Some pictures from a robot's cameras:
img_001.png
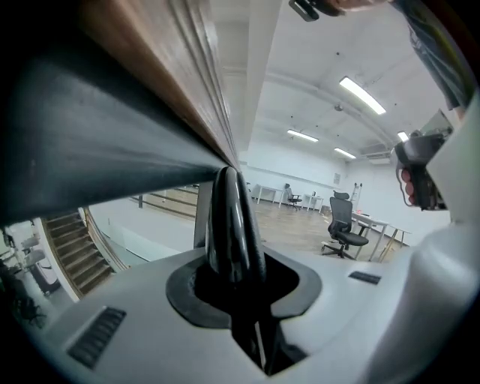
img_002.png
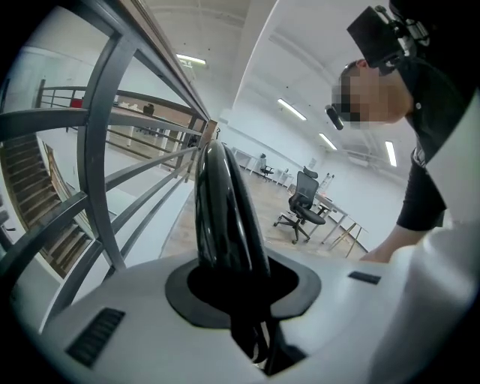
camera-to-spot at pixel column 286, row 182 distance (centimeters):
582
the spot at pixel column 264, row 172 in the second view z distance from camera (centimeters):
518
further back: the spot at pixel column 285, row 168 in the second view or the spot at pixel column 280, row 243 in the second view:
spot at pixel column 285, row 168 in the second view
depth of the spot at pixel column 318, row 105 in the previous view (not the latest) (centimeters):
249
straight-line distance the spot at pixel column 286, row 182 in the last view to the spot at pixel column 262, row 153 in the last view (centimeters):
205
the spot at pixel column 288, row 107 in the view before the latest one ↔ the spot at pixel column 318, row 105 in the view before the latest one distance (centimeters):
94
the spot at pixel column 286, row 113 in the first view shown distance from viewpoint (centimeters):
333
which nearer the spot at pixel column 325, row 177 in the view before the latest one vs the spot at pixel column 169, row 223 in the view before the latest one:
spot at pixel column 169, row 223 in the view before the latest one
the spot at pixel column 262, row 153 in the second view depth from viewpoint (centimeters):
520
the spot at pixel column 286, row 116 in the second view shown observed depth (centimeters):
449
